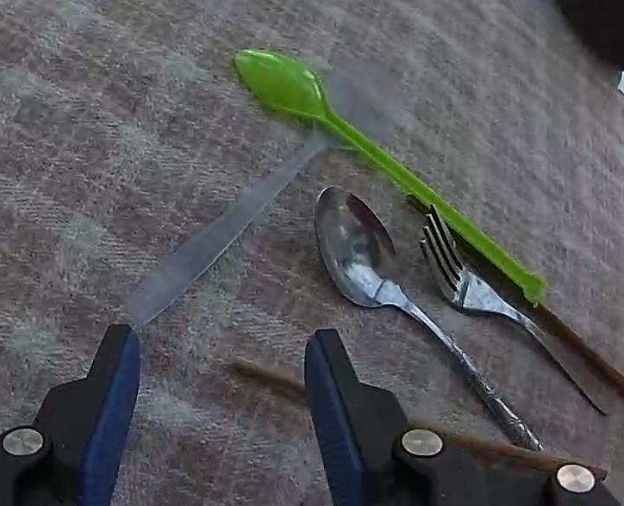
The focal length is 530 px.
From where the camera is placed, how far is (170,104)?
0.606ft

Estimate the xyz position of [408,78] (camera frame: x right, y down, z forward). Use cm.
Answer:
(5.0, -8.5, 25.1)

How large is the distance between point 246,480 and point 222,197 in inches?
3.85

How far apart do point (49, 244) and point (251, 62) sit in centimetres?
10.8

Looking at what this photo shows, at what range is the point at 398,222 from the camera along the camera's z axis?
22.0 cm

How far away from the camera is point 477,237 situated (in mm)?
230

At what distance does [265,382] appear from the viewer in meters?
0.174

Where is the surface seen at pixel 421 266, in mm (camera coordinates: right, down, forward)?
(46, 6, 220)

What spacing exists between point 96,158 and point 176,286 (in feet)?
0.168

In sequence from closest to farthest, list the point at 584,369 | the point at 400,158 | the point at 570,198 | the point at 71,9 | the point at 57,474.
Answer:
the point at 57,474 → the point at 71,9 → the point at 400,158 → the point at 584,369 → the point at 570,198

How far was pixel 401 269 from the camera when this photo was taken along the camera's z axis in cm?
21.4

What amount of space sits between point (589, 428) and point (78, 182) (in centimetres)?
27.4

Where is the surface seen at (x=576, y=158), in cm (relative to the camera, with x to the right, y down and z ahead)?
(17.3, -5.6, 31.1)

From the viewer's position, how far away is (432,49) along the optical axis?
0.269 meters

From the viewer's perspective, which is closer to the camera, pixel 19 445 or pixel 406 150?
pixel 19 445

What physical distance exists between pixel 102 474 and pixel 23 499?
15mm

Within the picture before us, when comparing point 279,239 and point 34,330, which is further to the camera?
point 279,239

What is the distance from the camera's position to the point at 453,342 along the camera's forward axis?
0.217 meters

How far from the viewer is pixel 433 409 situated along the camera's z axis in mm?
204

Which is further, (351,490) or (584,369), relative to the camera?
(584,369)

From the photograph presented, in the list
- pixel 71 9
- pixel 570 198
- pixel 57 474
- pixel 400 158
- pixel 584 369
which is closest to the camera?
pixel 57 474

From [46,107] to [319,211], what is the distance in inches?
4.15

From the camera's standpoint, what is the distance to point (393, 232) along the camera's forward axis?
8.57 inches
